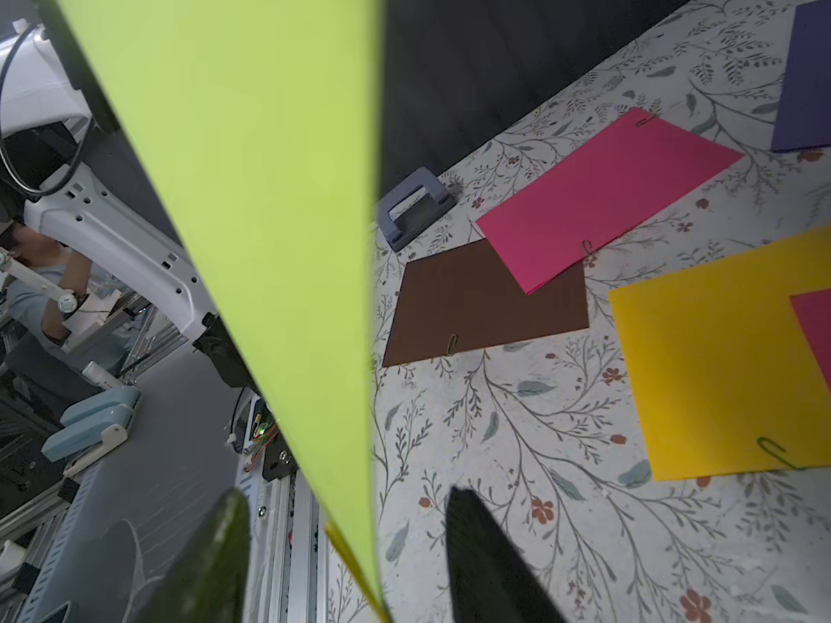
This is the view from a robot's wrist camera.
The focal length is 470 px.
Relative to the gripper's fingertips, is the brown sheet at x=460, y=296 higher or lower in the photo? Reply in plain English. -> In the photo, the brown sheet at x=460, y=296 appears higher than the gripper's fingertips.
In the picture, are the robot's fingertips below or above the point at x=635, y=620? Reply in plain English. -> In the picture, the robot's fingertips are above the point at x=635, y=620.
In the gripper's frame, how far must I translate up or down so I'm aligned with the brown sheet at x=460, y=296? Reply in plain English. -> You'd move 17.5 centimeters down.
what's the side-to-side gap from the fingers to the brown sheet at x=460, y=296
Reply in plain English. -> 10.9 centimeters right, more or less.
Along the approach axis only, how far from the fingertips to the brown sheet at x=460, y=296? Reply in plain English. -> 36.3 centimeters in the pointing direction.
